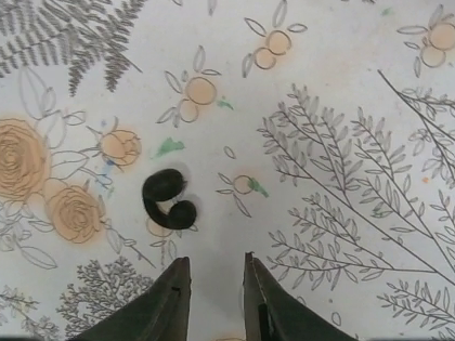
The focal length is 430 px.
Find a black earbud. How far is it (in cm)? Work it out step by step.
Location: (163, 185)
Edges: (156, 172), (178, 229)
Size in the image = √((178 - 156)² + (229 - 172)²) = 61 px
Actual size ≈ 2.6 cm
Depth = focal length × actual size / size in the image = 430 × 2.6 / 61 = 18.3 cm
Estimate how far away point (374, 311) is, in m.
0.176
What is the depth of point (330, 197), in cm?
17.3
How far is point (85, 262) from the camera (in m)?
0.202
